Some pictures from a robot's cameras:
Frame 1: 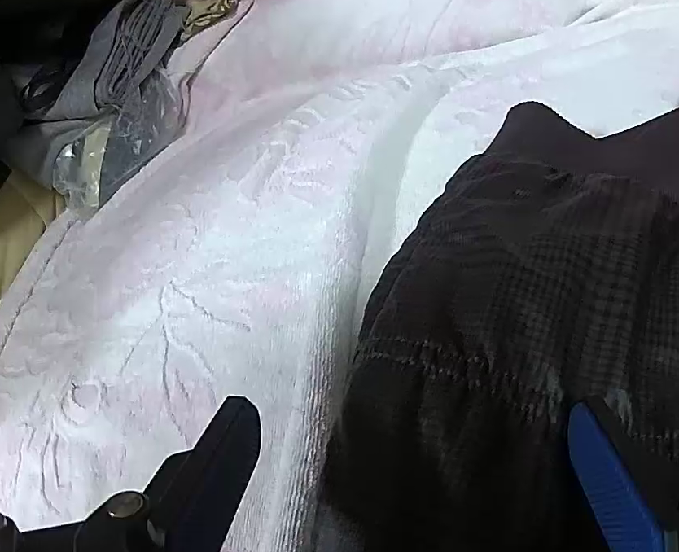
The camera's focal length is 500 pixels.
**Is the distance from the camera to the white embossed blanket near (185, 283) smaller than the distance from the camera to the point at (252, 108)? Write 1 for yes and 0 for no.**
1

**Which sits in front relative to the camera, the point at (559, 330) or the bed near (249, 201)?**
Between the point at (559, 330) and the bed near (249, 201), the one closer to the camera is the point at (559, 330).

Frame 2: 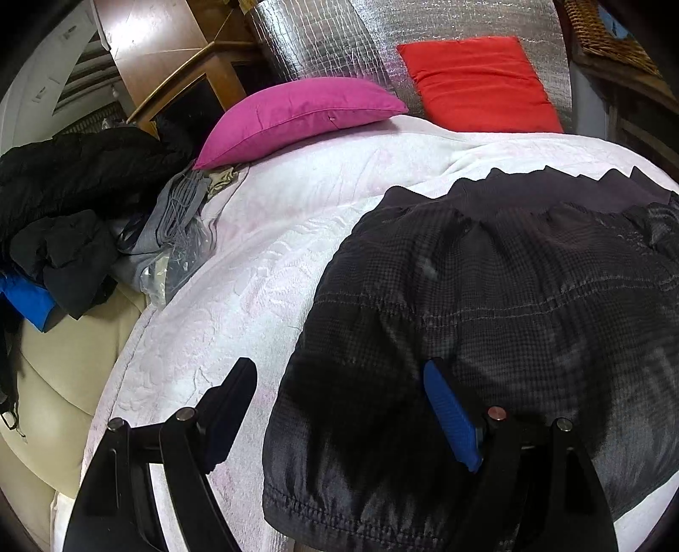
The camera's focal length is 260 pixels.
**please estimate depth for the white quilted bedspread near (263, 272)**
The white quilted bedspread near (263, 272) sits 31.6 centimetres from the camera.

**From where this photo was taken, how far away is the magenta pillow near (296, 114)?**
The camera sees the magenta pillow near (296, 114) at a depth of 34.8 centimetres.

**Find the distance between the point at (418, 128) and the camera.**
The point at (418, 128) sits 39.3 centimetres from the camera.

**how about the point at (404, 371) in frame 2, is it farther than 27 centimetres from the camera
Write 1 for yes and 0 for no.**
0

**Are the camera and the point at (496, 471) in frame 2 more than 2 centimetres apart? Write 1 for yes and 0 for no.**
1

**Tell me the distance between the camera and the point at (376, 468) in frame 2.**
The estimated depth of the point at (376, 468) in frame 2 from the camera is 8.9 centimetres.

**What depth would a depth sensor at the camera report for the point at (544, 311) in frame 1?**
Looking through the camera, the point at (544, 311) in frame 1 is about 13.8 centimetres away.

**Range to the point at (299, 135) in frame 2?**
The point at (299, 135) in frame 2 lies at roughly 39.2 centimetres from the camera.

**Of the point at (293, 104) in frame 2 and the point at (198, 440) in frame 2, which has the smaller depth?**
Between the point at (293, 104) in frame 2 and the point at (198, 440) in frame 2, the one that comes first in depth is the point at (198, 440) in frame 2.

